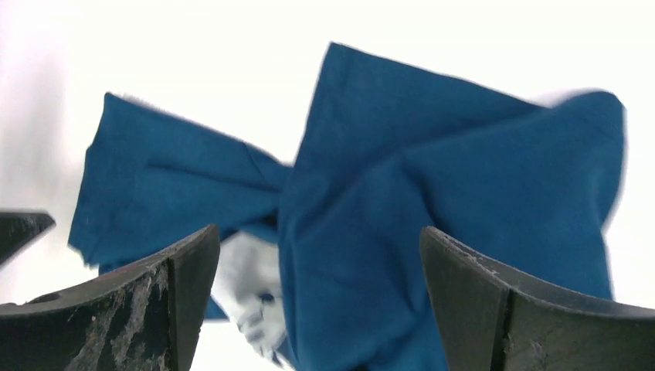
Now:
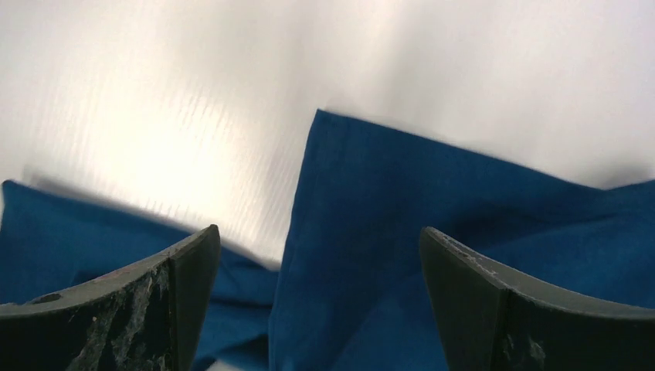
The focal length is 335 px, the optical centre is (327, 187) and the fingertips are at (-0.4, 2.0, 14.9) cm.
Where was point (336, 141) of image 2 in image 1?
[342, 67]
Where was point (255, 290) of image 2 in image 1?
[272, 176]
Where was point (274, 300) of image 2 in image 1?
[286, 185]
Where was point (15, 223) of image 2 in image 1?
[109, 125]
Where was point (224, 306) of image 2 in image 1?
[247, 188]
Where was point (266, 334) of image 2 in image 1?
[277, 209]
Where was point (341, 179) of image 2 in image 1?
[345, 95]
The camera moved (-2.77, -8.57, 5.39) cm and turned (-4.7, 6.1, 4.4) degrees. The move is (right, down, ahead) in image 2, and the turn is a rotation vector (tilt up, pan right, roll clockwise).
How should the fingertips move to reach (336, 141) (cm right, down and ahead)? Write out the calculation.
Same point in image 1: (342, 67)
Lens distortion: small
With the camera's turn undone = (342, 67) rotated by (4.7, -6.1, -4.4) degrees = (296, 35)
Shift in y = 35 - 141 = -106 px
Pixels from centre = 35 - 187 = -152 px
Depth = (focal length * move down - pixels from centre * move ahead) / shift = (335 * (-8.57) - (-152) * 5.39) / (-106) = (-2870.95 - (-819.28)) / (-106) = -2051.67 / (-106) = 19.4 cm
Right of the camera = (x - centre x) * depth / focal length = (336 - 327) * 19.4 / 335 = 0.5 cm
Down from the camera = (y - centre y) * depth / focal length = (141 - 187) * 19.4 / 335 = -2.7 cm
Offset = (right, down, depth) - fingertips = (0.5, -2.7, 19.4) - (-0.4, 2.0, 14.9) = (0.9, -4.7, 4.5) cm
Would the fingertips close on that exact spot? no
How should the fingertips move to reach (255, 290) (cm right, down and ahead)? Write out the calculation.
Same point in image 1: (272, 176)
Lens distortion: small
With the camera's turn undone = (272, 176) rotated by (4.7, -6.1, -4.4) degrees = (232, 154)
Shift in y = 154 - 290 = -136 px
Pixels from centre = 154 - 187 = -33 px
Depth = (focal length * move down - pixels from centre * move ahead) / shift = (335 * (-8.57) - (-33) * 5.39) / (-136) = (-2870.95 - (-177.87)) / (-136) = -2693.08 / (-136) = 19.8 cm
Right of the camera = (x - centre x) * depth / focal length = (255 - 327) * 19.8 / 335 = -4.3 cm
Down from the camera = (y - centre y) * depth / focal length = (290 - 187) * 19.8 / 335 = 6.1 cm
Offset = (right, down, depth) - fingertips = (-4.3, 6.1, 19.8) - (-0.4, 2.0, 14.9) = (-3.9, 4.1, 4.9) cm
Would the fingertips close on that exact spot? no
